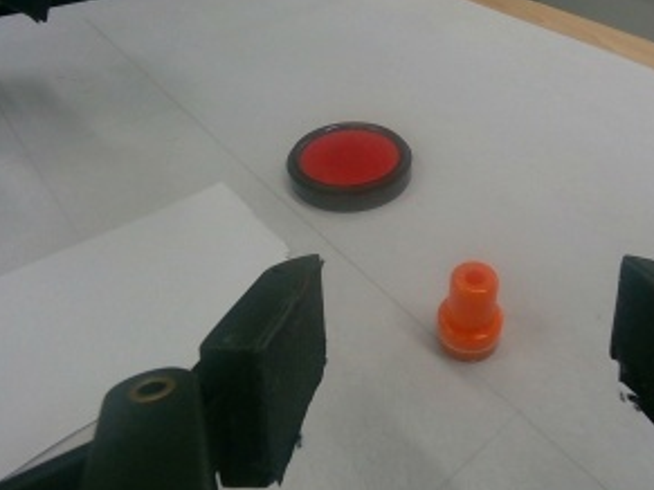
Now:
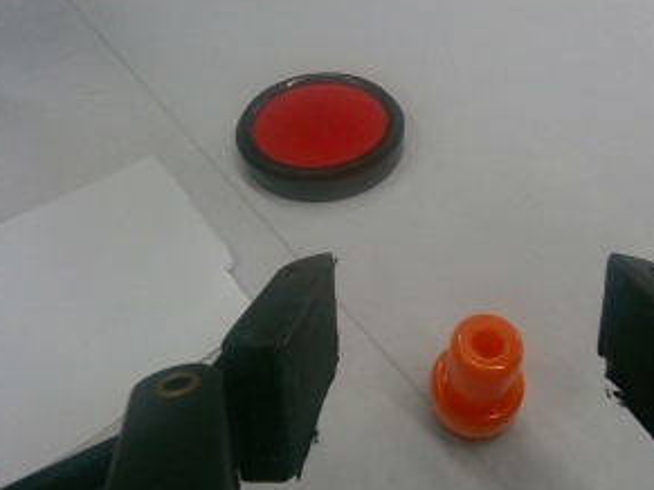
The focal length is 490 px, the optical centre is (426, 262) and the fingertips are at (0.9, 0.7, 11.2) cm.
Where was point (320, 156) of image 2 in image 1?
[351, 178]
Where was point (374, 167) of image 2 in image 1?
[390, 186]
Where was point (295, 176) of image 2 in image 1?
[330, 192]
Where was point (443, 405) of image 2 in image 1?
[446, 332]
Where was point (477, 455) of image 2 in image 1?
[472, 369]
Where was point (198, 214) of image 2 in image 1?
[260, 221]
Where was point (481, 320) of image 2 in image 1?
[470, 264]
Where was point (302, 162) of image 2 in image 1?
[337, 182]
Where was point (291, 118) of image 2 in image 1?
[327, 152]
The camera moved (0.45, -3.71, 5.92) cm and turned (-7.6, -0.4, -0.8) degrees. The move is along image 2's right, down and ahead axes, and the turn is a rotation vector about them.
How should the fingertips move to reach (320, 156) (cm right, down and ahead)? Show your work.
Same point in image 1: (351, 178)
Lens distortion: small
Without the rotation = (351, 178) rotated by (7.6, 0.4, 0.8) degrees = (354, 108)
Disparity in y = 108 - 156 = -48 px
Pixels from centre = 108 - 262 = -154 px
Depth = (focal length * move down - pixels from centre * move ahead) / disparity = (490 * (-3.71) - (-154) * 5.92) / (-48) = (-1817.9 - (-911.68)) / (-48) = -906.22 / (-48) = 18.9 cm
Right of the camera = (x - centre x) * depth / focal length = (320 - 426) * 18.9 / 490 = -4.1 cm
Down from the camera = (y - centre y) * depth / focal length = (156 - 262) * 18.9 / 490 = -4.1 cm
From the fingertips = (right, down, depth) - fingertips = (-4.1, -4.1, 18.9) - (0.9, 0.7, 11.2) = (-5.0, -4.8, 7.7) cm
Between the fingers? no
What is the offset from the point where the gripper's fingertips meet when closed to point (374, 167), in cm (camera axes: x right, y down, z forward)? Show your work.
Same point in image 1: (390, 186)
Lens distortion: small
Without the rotation = (390, 186) rotated by (7.6, 0.4, 0.8) degrees = (394, 117)
Disparity in y = 117 - 167 = -50 px
Pixels from centre = 117 - 262 = -145 px
Depth = (focal length * move down - pixels from centre * move ahead) / disparity = (490 * (-3.71) - (-145) * 5.92) / (-50) = (-1817.9 - (-858.4)) / (-50) = -959.5 / (-50) = 19.2 cm
Right of the camera = (x - centre x) * depth / focal length = (374 - 426) * 19.2 / 490 = -2.0 cm
Down from the camera = (y - centre y) * depth / focal length = (167 - 262) * 19.2 / 490 = -3.7 cm
From the fingertips = (right, down, depth) - fingertips = (-2.0, -3.7, 19.2) - (0.9, 0.7, 11.2) = (-2.9, -4.4, 8.0) cm
Between the fingers? no
